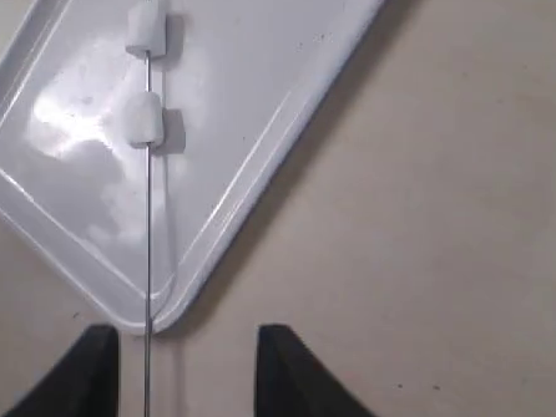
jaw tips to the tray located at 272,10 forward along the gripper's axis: 0.212m.
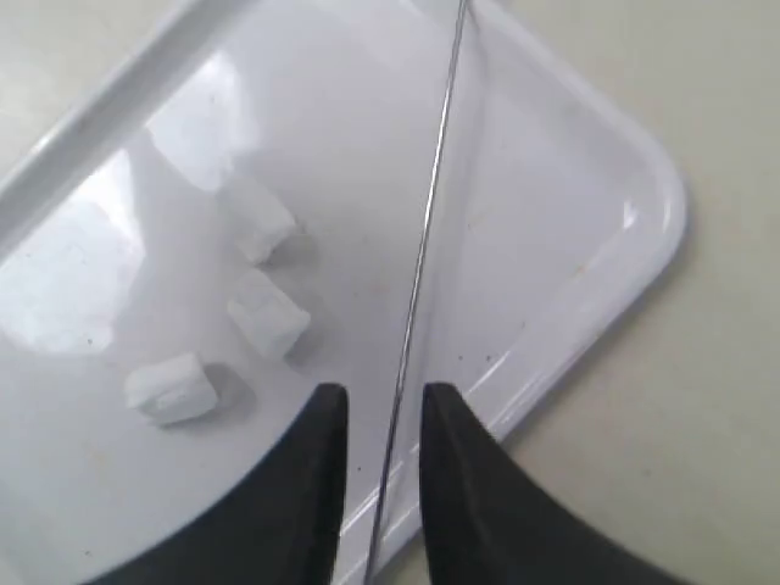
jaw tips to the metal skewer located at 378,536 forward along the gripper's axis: 0.057m.
